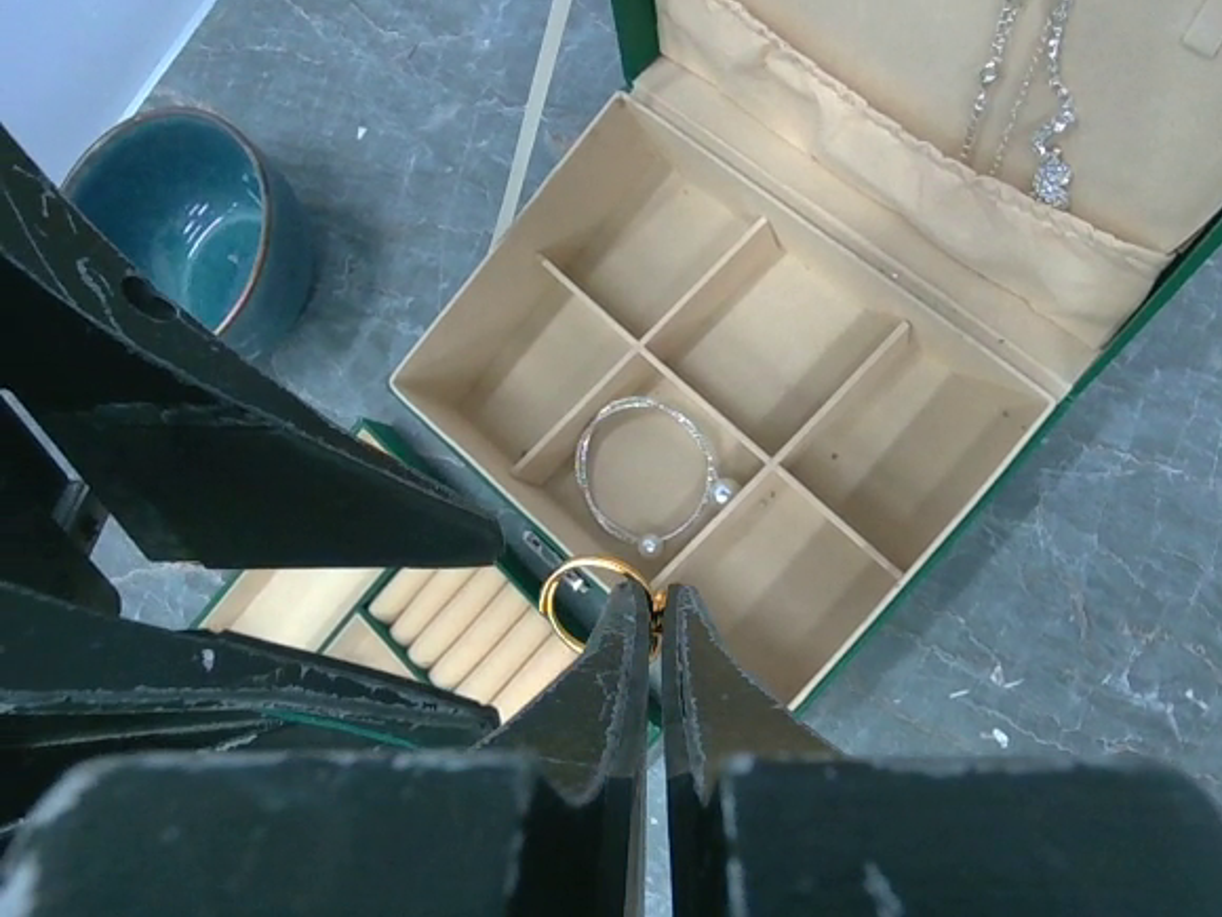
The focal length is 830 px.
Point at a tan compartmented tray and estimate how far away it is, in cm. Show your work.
Position in the image: (654, 275)
Edge pixels: (500, 247), (925, 558)
Span in pixels = √((925 − 500)² + (558 − 247)²) = 527 px
Actual span ≈ 23.0 cm
Distance = focal length × actual span / span in pixels = 830 × 23.0 / 527 = 36.2 cm
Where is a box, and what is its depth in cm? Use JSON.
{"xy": [765, 251], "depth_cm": 38.0}
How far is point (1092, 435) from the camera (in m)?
0.346
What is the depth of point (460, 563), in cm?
18.3
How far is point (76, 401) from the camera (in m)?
0.140
